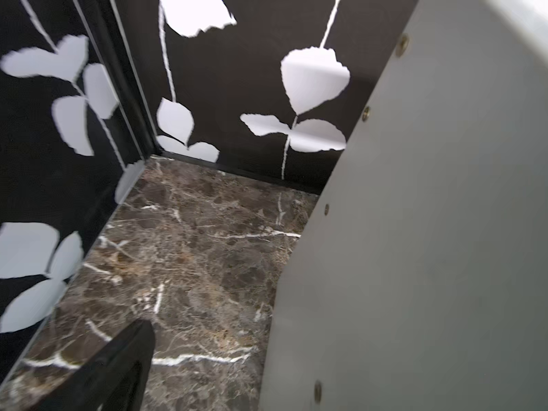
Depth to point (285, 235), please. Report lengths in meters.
~0.424 meters
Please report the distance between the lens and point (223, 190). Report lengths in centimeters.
~45.4 centimeters
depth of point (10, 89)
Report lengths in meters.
~0.235 meters
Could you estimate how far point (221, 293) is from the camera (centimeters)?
~35.5 centimeters
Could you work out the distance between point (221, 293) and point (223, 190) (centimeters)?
~18.4 centimeters
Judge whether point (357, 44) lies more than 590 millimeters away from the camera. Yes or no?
no
